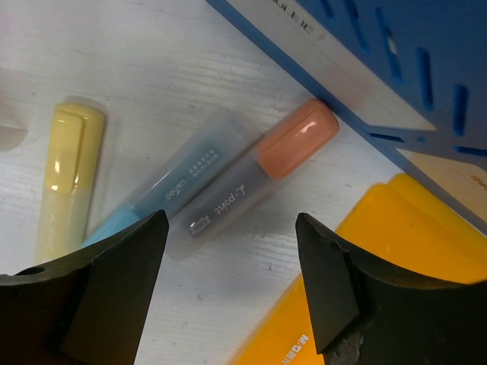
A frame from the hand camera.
**Would pushing the orange cap at x=307, y=129 away from the yellow folder send it rightward in this image?**
no

**As the camera sees it, on which side, right or left, is the yellow folder free to be touched without a sideways swipe also catching the orange cap at x=307, y=129?**
right

